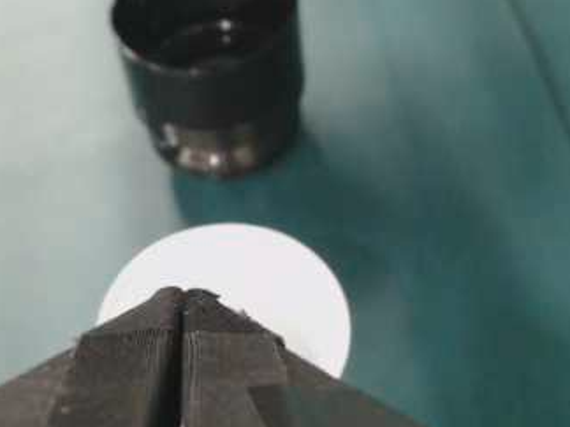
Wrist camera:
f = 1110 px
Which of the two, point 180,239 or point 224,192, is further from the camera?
Point 224,192.
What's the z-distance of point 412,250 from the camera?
43.6 cm.
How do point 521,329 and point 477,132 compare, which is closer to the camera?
Point 521,329.
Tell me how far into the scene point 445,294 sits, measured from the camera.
42.2 cm.
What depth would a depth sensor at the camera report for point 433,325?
41.4 cm.
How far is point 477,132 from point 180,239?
16.2 cm.
